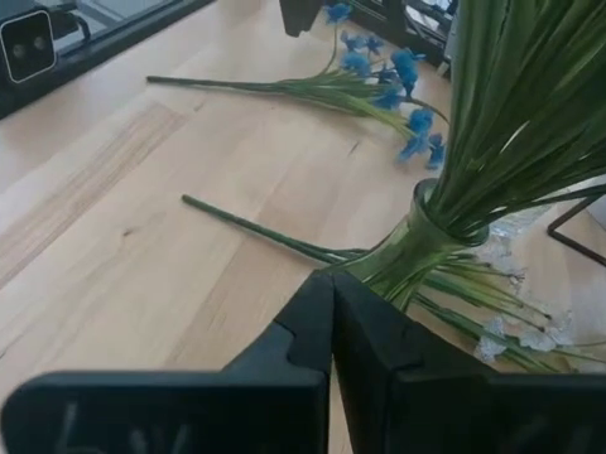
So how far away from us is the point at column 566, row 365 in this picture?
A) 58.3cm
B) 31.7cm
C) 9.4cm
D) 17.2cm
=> B
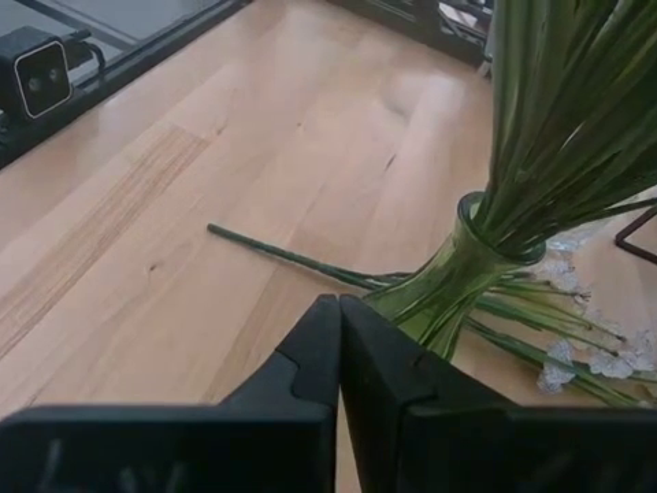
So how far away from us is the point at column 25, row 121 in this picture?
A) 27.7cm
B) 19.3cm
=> A
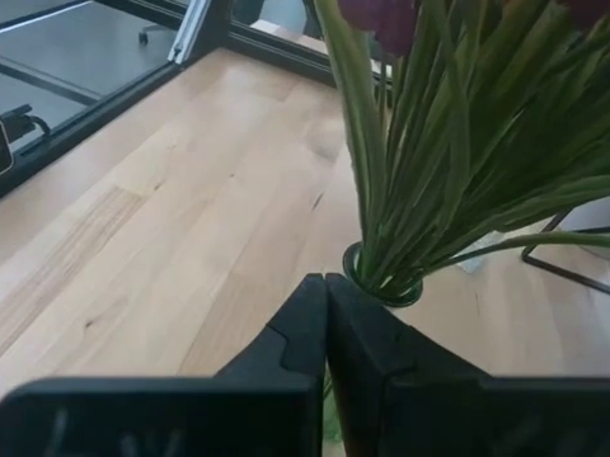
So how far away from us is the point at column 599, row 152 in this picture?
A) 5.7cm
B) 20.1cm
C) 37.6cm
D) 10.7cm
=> D
